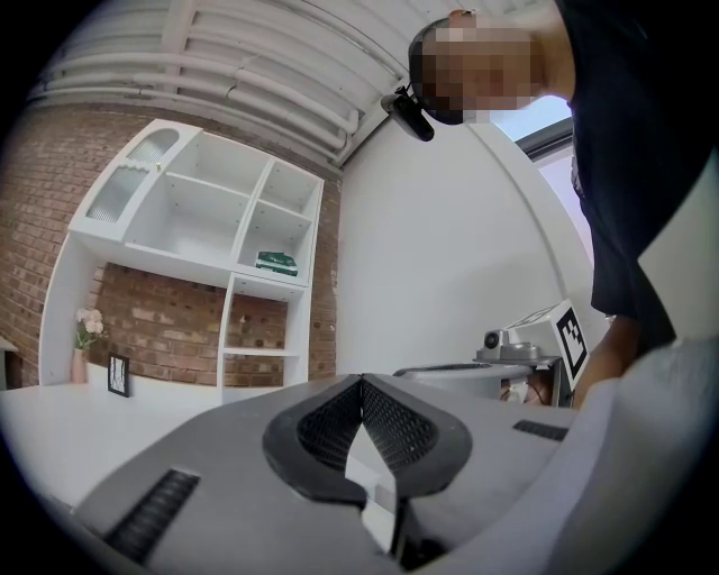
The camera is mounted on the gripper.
how much deeper in the frame is the point at x=255, y=167 than the point at x=205, y=277
Measure in centimeters. Just the number. Answer: 20.1
Range to the point at x=315, y=270 in centimeters? Just the number. Answer: 107.6
Depth estimate for the point at x=264, y=368, please. Measure in centimeters. Just the number. Answer: 72.5
Between the point at x=452, y=156 and the point at x=497, y=265, which is further from where the shot was taken? Answer: point at x=452, y=156
Work out how far the point at x=208, y=226 is from the camera's viewpoint. Measure in centimeters. Just the number. Answer: 63.4
Estimate the true distance between the point at x=205, y=277 and the point at x=497, y=265. Measure in centimeters. Just the number. Answer: 104.1
